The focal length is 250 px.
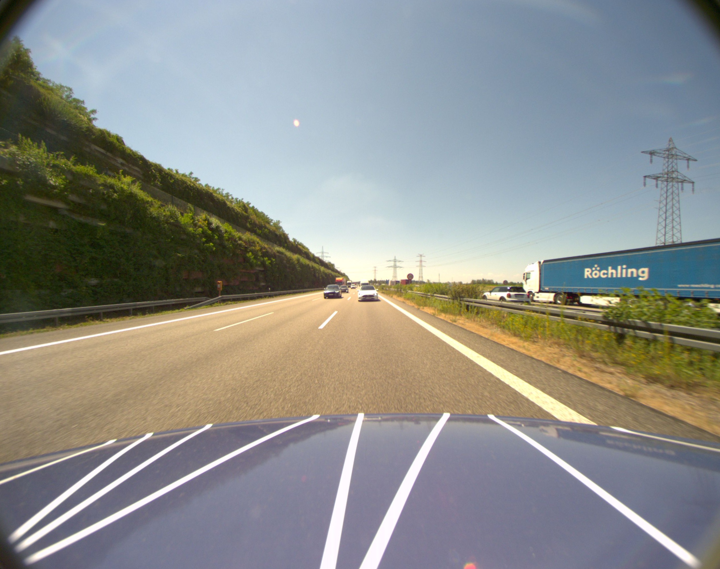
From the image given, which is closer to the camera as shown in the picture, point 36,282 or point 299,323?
point 299,323

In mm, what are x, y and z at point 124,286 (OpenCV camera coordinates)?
(-15488, -66, 16491)

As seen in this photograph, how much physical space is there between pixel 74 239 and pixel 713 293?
33.4 metres

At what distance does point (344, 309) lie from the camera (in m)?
17.3

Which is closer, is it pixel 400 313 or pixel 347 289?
pixel 400 313

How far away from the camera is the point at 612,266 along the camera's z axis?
17.2 meters

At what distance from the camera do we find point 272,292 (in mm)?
34680

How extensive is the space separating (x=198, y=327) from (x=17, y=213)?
10.8 meters

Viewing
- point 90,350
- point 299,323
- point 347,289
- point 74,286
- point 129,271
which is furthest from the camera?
point 347,289

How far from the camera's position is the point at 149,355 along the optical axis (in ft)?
20.8

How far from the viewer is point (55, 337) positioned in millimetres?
9295

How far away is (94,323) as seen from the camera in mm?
12318

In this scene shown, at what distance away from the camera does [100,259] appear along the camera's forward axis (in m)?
14.9

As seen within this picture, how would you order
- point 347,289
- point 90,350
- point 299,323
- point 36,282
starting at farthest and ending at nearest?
point 347,289
point 36,282
point 299,323
point 90,350

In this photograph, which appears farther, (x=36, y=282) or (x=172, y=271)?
(x=172, y=271)

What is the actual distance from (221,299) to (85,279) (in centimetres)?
885

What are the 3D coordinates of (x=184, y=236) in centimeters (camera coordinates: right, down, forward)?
(-1659, -480, 2365)

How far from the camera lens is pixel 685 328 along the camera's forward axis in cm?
434

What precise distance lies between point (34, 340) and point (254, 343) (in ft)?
26.9

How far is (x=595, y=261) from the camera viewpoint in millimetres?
18352

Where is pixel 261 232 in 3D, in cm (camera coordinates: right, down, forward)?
(-2207, -1199, 5586)

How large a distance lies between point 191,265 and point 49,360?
19.0 meters

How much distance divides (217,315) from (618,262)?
85.0 feet
